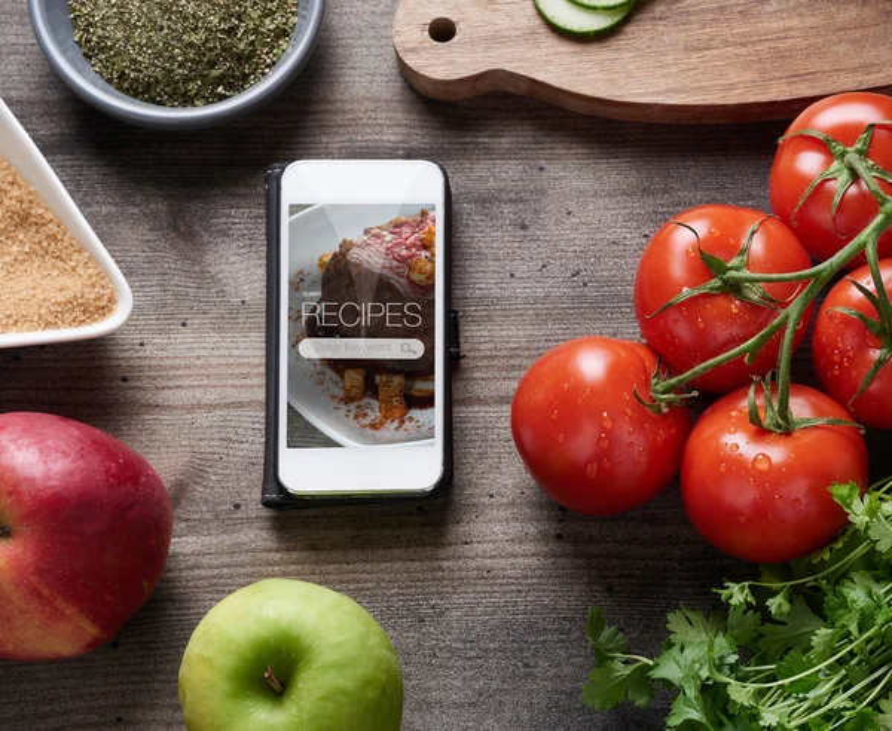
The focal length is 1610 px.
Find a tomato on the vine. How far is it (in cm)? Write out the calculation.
Position in the image: (721, 309)
Endpoints: (690, 384), (742, 208)
Size in the image = sqrt((742 - 690)^2 + (384 - 208)^2) = 184 px
True size: about 6.2 cm
Depth = focal length * true size / size in the image = 1610 * 6.2 / 184 = 54.2 cm
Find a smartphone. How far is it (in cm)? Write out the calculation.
Position in the image: (359, 333)
Endpoints: (356, 499), (362, 161)
Size in the image = sqrt((362 - 356)^2 + (499 - 161)^2) = 338 px
True size: about 12.6 cm
Depth = focal length * true size / size in the image = 1610 * 12.6 / 338 = 60.0 cm
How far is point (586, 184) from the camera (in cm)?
61.8
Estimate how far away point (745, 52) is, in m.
0.601
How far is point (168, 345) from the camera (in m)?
0.613
